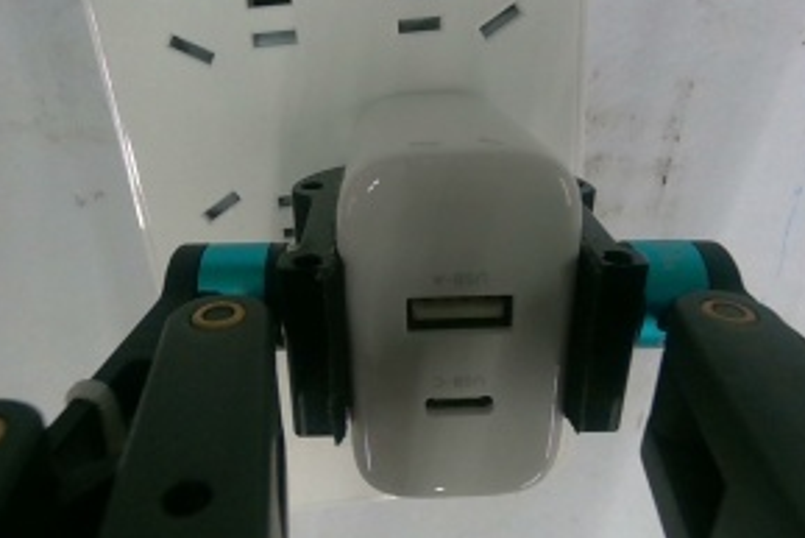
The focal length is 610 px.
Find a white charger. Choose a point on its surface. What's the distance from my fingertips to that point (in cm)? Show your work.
Where the fingertips would meet: at (436, 288), depth: about 11.2 cm
White charger: at (458, 204), depth: about 6.8 cm
Ahead = object depth - fingertip depth = 6.8 - 11.2 = -4.4 cm
Right of the fingertips: about -0.1 cm
Down from the fingertips: about -1.2 cm
Straight-line distance = sqrt(ahead^2 + right^2 + down^2) = sqrt((-4.4)^2 + (-0.1)^2 + (-1.2)^2) = 4.6 cm
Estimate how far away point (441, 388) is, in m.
0.07
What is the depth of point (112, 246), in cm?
14.7
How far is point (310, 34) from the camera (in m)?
0.10
